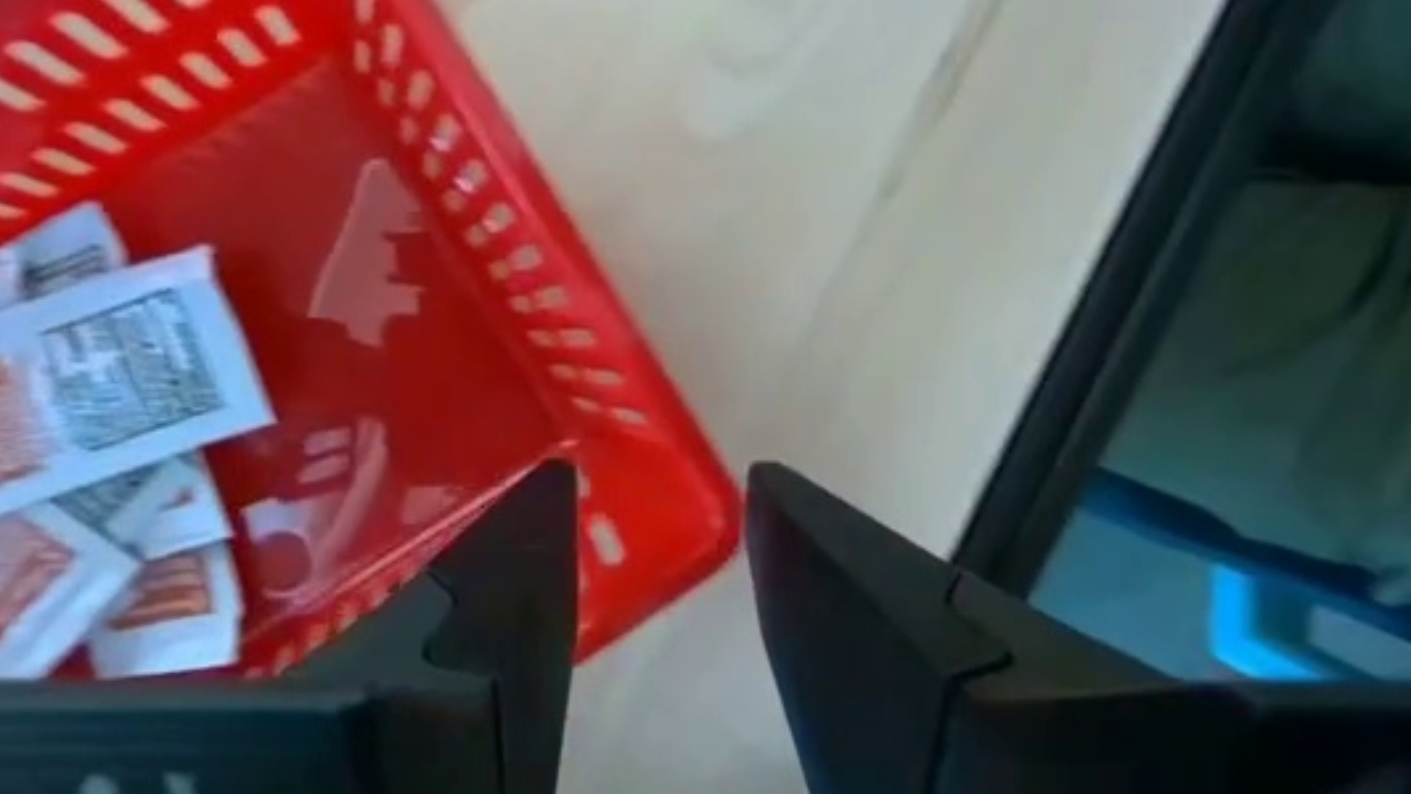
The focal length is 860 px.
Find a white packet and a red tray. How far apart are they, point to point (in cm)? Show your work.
White packet: at (170, 636), depth ≈ 15.8 cm
Red tray: at (186, 59), depth ≈ 13.6 cm
Difference in the image plane ≈ 10.0 cm
Depth difference = 15.8 - 13.6 = 2.2 cm
Total distance = √(difference in the image plane² + depth difference²) = √(10.0² + 2.2²) = 10.2 cm
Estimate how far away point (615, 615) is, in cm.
12.0
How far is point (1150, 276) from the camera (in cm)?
18.5
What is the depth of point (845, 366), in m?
0.179
